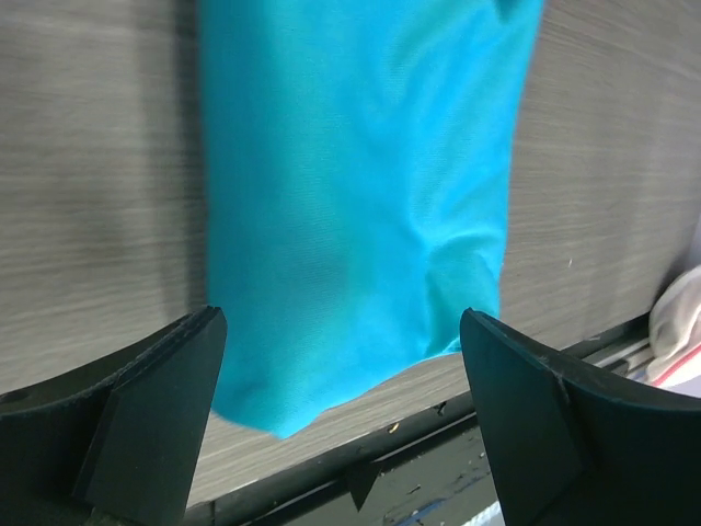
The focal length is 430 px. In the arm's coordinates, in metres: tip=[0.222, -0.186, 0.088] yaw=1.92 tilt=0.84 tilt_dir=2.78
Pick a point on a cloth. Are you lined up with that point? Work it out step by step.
Cloth: at (358, 117)
Spot straight below the gripper: (302, 296)
Error right in the picture ~ 0.027 m
Error up in the picture ~ 0.068 m
Picture right, in the arm's axes = (cos(yaw), sin(yaw)) = (cos(1.92), sin(1.92)) = (-0.342, 0.940)
Picture up, in the arm's axes = (-sin(yaw), cos(yaw)) = (-0.940, -0.342)
Move = error right * picture right + error up * picture up = 0.027 * (-0.342, 0.940) + 0.068 * (-0.940, -0.342) = (-0.073, 0.002) m
New position = tip + move = (0.222, -0.186) + (-0.073, 0.002) = (0.149, -0.184) m
Length of the move = sqrt((-0.073)**2 + 0.002**2) = 0.073 m
Lined up (within 0.02 m)? 0.073 >= 0.02, so no
